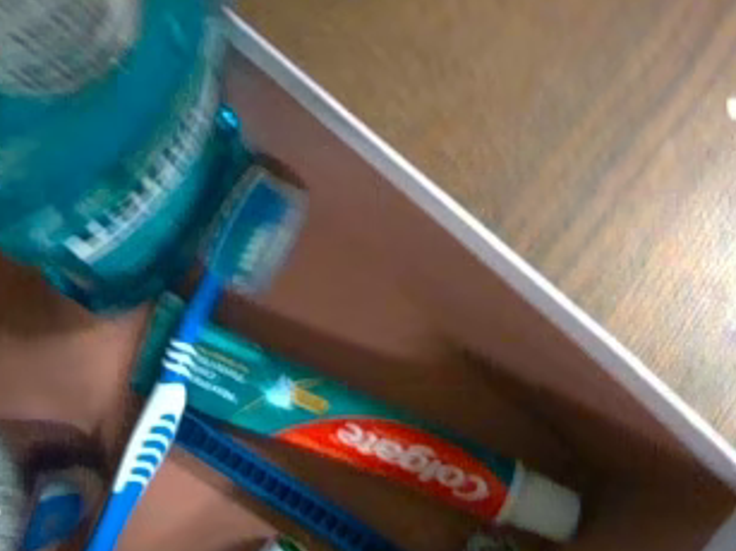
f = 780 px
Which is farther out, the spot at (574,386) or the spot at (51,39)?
The spot at (574,386) sits farther back.
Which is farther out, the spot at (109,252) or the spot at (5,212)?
The spot at (109,252) sits farther back.
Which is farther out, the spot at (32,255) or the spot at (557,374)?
The spot at (557,374) sits farther back.
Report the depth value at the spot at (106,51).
0.129 m or so.
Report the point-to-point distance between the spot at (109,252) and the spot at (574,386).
Roughly 0.125 m in a straight line.
